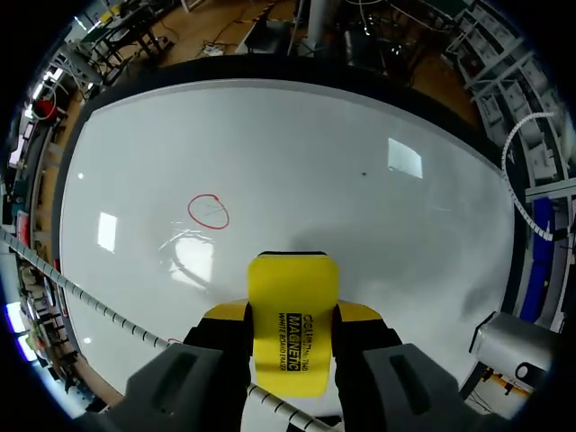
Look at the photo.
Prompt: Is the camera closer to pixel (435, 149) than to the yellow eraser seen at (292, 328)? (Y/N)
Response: N

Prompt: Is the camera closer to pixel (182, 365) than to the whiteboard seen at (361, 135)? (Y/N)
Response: Y

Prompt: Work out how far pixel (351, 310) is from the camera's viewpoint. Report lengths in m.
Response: Depth: 0.088 m.

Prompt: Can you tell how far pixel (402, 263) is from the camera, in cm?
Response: I'd estimate 16.0 cm.

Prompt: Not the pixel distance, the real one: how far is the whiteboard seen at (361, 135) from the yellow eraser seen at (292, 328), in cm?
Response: It comes to 17.6 cm.

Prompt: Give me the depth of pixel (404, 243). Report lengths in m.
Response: 0.162 m or so.

